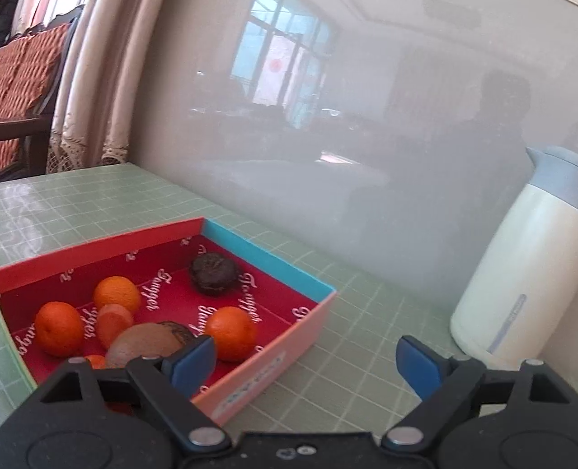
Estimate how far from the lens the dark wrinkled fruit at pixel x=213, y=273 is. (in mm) ~314 mm.
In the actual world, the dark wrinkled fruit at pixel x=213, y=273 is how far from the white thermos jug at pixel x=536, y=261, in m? ~0.326 m.
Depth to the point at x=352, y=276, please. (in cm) ~44.6 cm.
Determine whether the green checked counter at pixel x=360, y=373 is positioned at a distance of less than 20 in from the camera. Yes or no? Yes.
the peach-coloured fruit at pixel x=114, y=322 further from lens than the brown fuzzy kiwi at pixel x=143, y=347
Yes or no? Yes.
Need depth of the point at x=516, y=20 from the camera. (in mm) ~322 mm.
